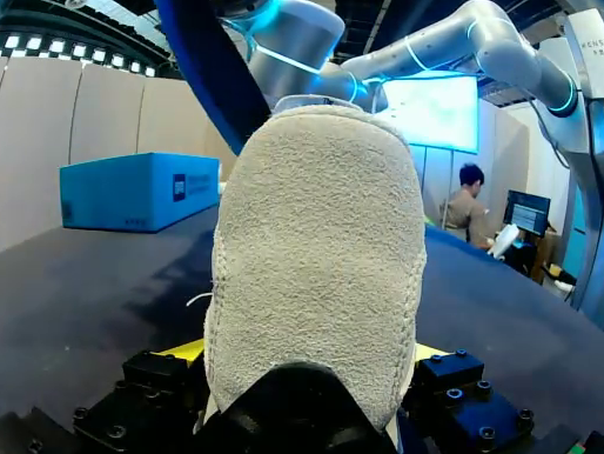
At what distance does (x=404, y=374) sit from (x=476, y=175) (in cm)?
204.2

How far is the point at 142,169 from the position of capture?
355mm

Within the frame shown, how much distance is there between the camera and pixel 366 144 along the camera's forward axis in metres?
0.08

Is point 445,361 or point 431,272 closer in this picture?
point 445,361

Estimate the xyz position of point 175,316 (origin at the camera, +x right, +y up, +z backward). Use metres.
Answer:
(-0.099, -0.068, -0.166)

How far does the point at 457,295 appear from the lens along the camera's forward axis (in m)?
0.23

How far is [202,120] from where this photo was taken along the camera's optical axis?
2441 mm

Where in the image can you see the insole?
(202, 53)

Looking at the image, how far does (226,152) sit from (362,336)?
8.825 feet

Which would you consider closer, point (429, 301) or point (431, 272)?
point (429, 301)

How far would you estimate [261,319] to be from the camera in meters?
0.07

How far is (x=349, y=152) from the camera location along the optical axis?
0.265 ft

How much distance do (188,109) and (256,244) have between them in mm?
2832

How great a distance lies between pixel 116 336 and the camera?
0.13 m

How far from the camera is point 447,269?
30.9 cm

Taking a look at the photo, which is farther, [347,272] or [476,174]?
[476,174]

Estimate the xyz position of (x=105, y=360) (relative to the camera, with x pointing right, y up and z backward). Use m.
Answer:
(-0.125, -0.080, -0.102)

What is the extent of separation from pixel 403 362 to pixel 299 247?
0.05 metres
